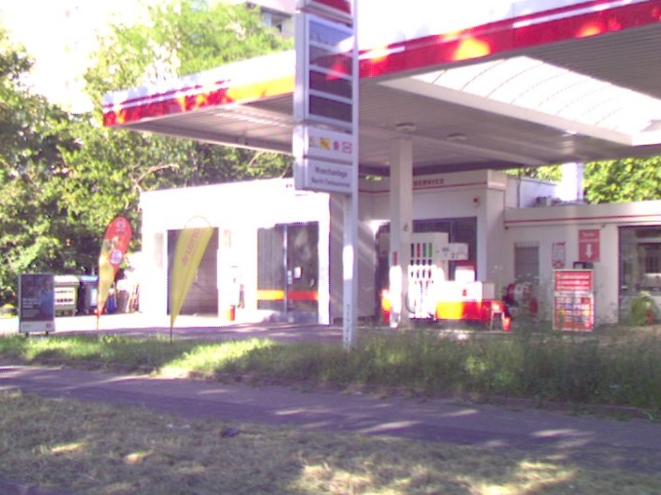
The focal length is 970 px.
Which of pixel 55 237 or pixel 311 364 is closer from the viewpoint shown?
pixel 311 364

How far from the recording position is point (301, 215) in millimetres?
29784

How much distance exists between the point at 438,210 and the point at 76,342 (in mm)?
14562

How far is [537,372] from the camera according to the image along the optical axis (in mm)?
12022

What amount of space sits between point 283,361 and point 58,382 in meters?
3.27

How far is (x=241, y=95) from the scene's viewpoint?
1886 centimetres

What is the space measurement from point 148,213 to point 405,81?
17.6 meters

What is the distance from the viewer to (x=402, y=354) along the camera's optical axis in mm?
13424

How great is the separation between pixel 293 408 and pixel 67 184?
87.7 feet

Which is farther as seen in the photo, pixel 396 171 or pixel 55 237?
pixel 55 237

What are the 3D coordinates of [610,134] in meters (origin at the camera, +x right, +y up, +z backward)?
(6.96, 2.77, -25.55)

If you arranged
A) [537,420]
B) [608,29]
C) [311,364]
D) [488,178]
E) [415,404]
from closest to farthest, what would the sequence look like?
[537,420]
[415,404]
[311,364]
[608,29]
[488,178]

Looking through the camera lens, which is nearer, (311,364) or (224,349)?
(311,364)

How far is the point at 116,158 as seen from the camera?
3765 cm

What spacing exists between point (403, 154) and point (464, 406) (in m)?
12.9

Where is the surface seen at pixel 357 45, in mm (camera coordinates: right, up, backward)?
(390, 3039, -15189)

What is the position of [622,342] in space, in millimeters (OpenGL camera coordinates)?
(3415, -1095, -12032)

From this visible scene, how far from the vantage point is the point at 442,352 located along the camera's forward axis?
42.9 ft

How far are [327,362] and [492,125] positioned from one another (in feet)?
38.1

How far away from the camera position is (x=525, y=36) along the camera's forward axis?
1478 centimetres

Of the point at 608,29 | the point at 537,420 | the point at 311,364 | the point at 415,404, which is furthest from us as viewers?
the point at 608,29

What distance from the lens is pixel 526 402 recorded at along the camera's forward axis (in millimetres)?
11587

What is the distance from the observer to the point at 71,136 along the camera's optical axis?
4094 centimetres
